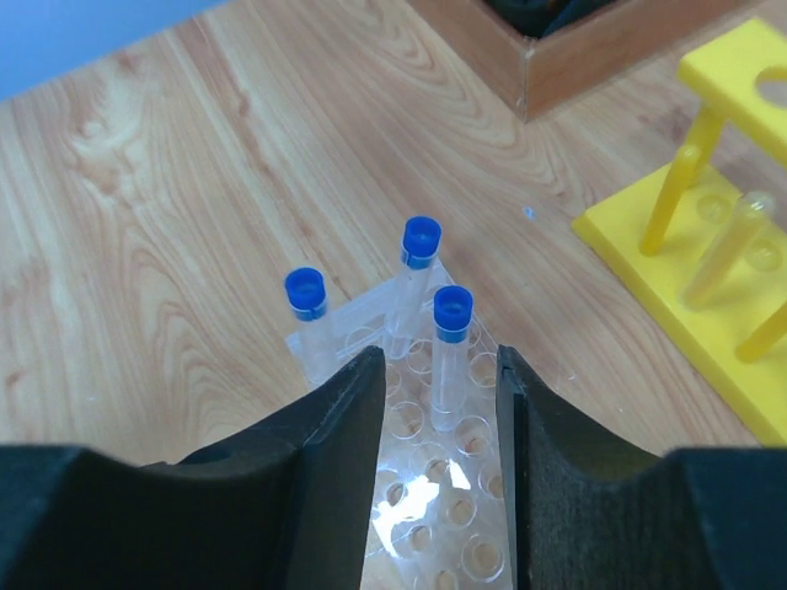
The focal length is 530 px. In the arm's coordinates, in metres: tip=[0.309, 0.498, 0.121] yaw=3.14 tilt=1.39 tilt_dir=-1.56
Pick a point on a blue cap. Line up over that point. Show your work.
Blue cap: at (453, 300)
Going straight down, the gripper lands at: (460, 445)
Offset right in the image ≈ 0.003 m
Offset up in the image ≈ 0.024 m
Image right, in the arm's axes = (cos(yaw), sin(yaw)) = (cos(3.14), sin(3.14)) = (-1.000, 0.002)
Image up, in the arm's axes = (-sin(yaw), cos(yaw)) = (-0.002, -1.000)
Move = offset right × image right + offset up × image up = 0.003 × (-1.000, 0.002) + 0.024 × (-0.002, -1.000) = (-0.003, -0.024) m
Target = tip + move = (0.309, 0.498) + (-0.003, -0.024) = (0.306, 0.474) m
Length of the move = √((-0.003)² + (-0.024)²) = 0.024 m
Lined up already (within 0.02 m)? 0.024 ≥ 0.02, so no
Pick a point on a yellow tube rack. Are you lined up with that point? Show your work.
Yellow tube rack: at (767, 349)
Going straight down, the gripper lands at: (460, 445)
Offset right in the image ≈ 0.127 m
Offset up in the image ≈ 0.029 m
Image right, in the arm's axes = (cos(yaw), sin(yaw)) = (cos(3.14), sin(3.14)) = (-1.000, 0.002)
Image up, in the arm's axes = (-sin(yaw), cos(yaw)) = (-0.002, -1.000)
Move = offset right × image right + offset up × image up = 0.127 × (-1.000, 0.002) + 0.029 × (-0.002, -1.000) = (-0.127, -0.029) m
Target = tip + move = (0.309, 0.498) + (-0.127, -0.029) = (0.182, 0.469) m
Length of the move = √((-0.127)² + (-0.029)²) = 0.130 m
Lined up (within 0.02 m)? 0.130 ≥ 0.02, so no
